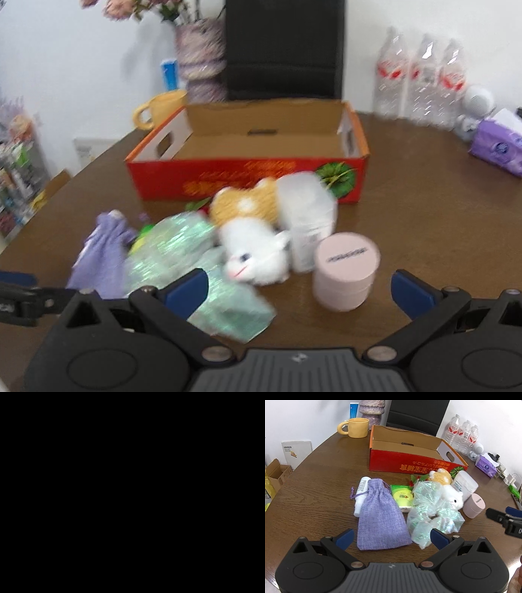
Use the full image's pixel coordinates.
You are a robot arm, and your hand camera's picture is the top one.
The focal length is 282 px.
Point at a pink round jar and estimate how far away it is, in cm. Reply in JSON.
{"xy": [346, 274], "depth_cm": 22.6}
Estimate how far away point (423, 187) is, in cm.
41.1
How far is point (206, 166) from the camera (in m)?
0.34
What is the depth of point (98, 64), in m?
0.75
